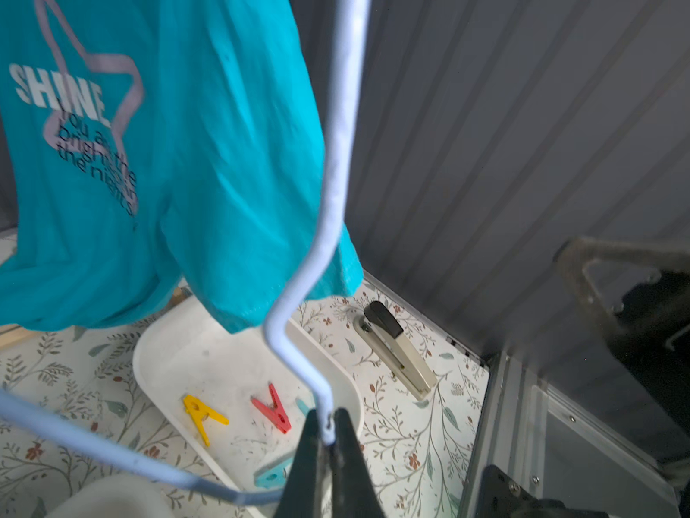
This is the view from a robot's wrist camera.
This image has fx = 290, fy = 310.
(1) Range to the spot at (477, 295)? Tell me briefly.
Solution: Looks like 0.55 metres.
(2) What's the distance from my viewpoint to the spot at (565, 413)? Tell me briefly.
Solution: The depth is 0.52 metres.
(3) Estimate depth: the spot at (559, 162). Tell me briefly.
Solution: The spot at (559, 162) sits about 0.40 metres away.
(4) In three-dimensional space, how far apart are the spot at (565, 413) and the spot at (477, 295)? Tell me briefly.
Solution: It's about 0.23 metres.
(5) What's nearer the camera in this picture, the spot at (556, 84) or the spot at (624, 261)? Tell me briefly.
Solution: The spot at (624, 261), it seems.
(6) Tell me the distance between the spot at (556, 84) and the spot at (559, 162). Tell me briefly.
Solution: ~0.09 metres
